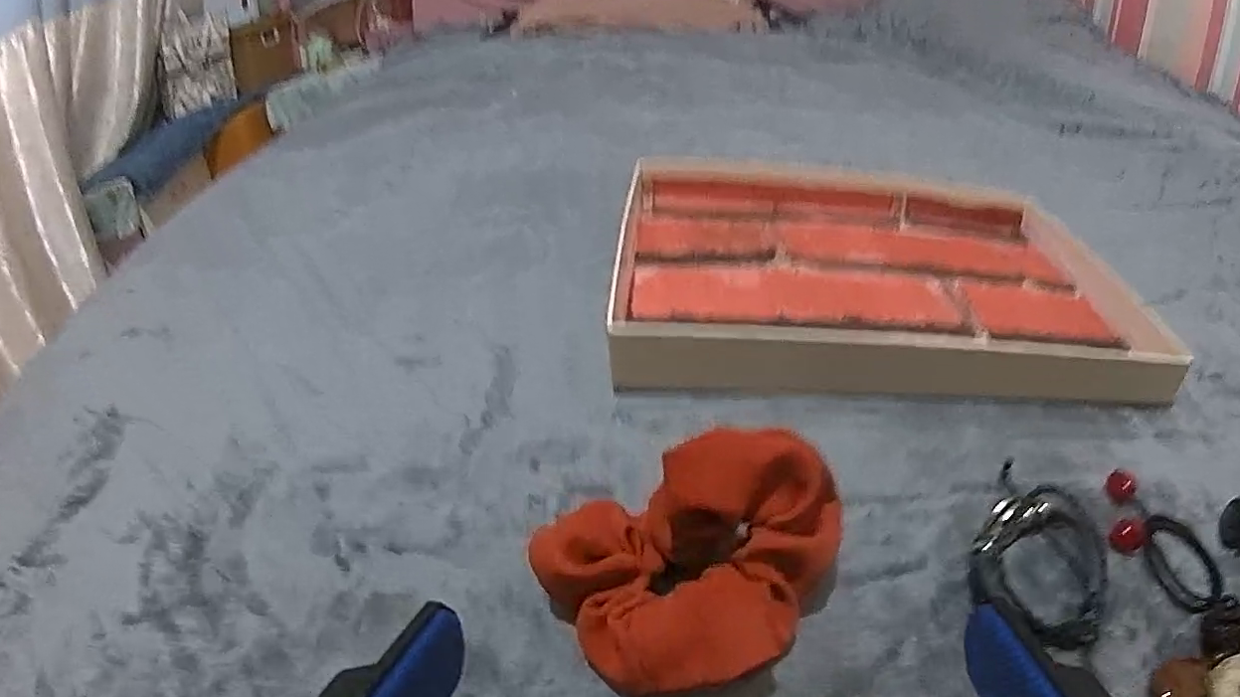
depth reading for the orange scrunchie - 16.2 cm
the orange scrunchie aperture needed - 5.9 cm
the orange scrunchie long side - 9.1 cm
